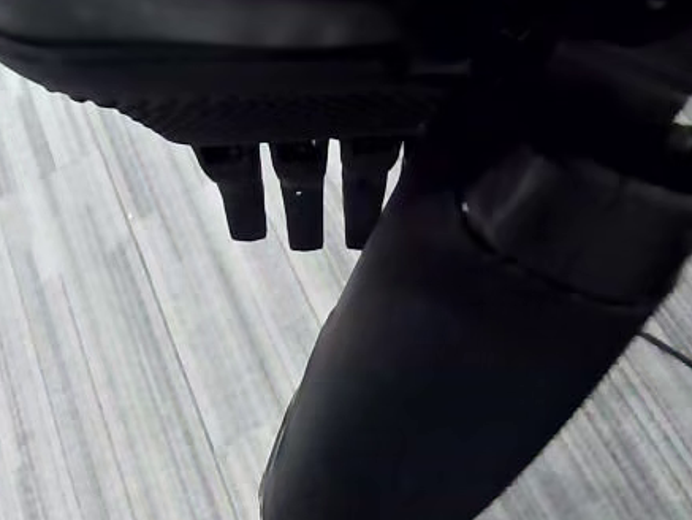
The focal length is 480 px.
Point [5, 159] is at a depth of 75.0 centimeters.
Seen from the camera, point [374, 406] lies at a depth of 8.0 centimeters.
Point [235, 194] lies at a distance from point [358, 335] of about 7.0 centimeters.
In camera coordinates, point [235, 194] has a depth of 13.1 centimeters.
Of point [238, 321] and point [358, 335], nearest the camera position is point [358, 335].
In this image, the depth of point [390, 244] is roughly 6.7 centimeters.
